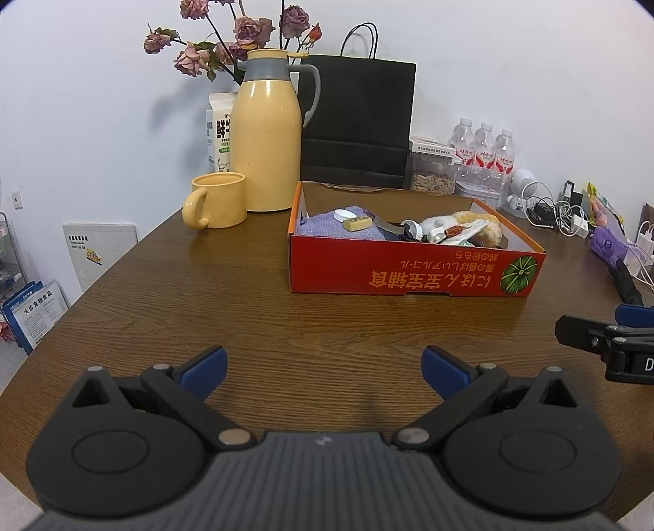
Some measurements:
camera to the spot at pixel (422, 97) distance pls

The depth is 0.657 m.

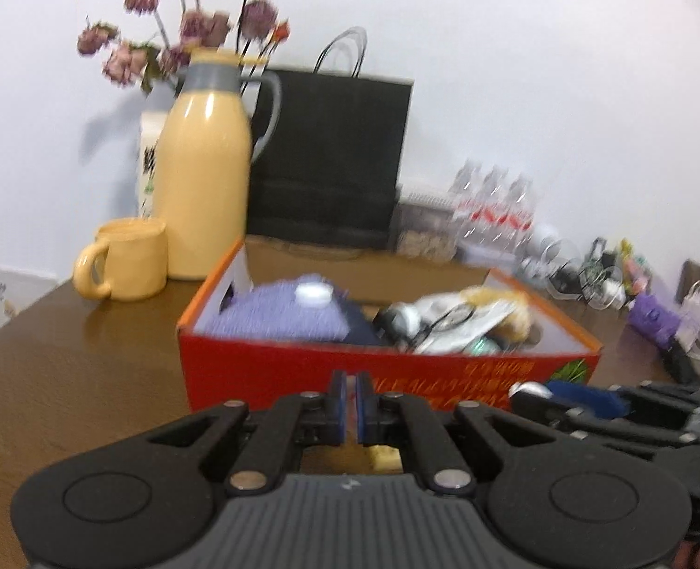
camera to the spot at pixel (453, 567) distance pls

The depth is 0.036 m.

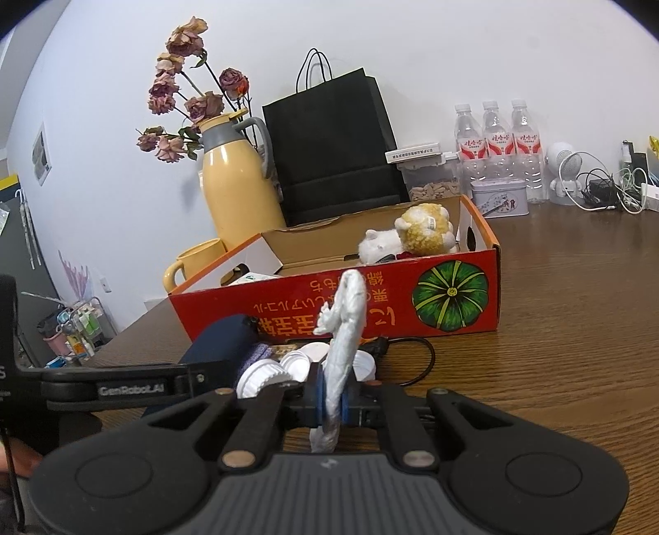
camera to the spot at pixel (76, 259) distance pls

The depth is 1.430 m.

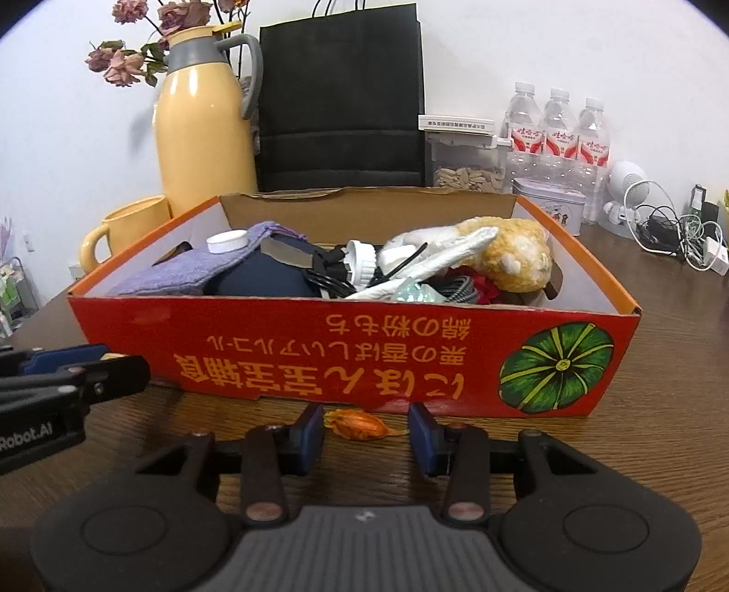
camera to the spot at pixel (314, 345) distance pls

The depth is 0.145 m.

